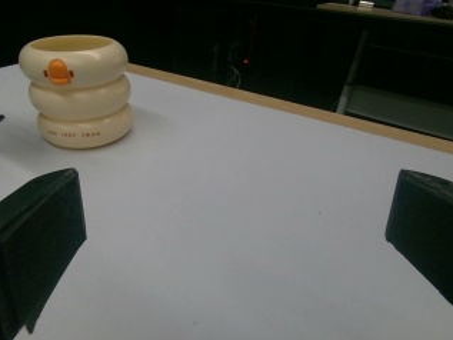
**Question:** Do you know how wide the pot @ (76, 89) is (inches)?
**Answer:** 3.8

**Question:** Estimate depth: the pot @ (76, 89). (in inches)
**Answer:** 11.4

